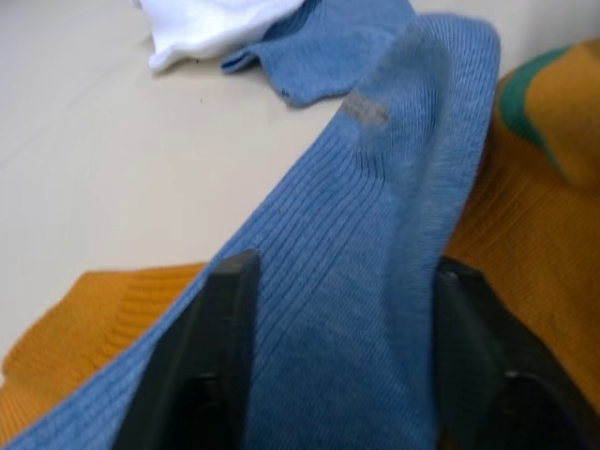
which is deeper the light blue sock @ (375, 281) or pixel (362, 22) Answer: pixel (362, 22)
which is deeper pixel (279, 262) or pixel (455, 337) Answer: pixel (279, 262)
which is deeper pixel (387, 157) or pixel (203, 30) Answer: pixel (203, 30)
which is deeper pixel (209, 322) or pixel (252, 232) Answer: pixel (252, 232)
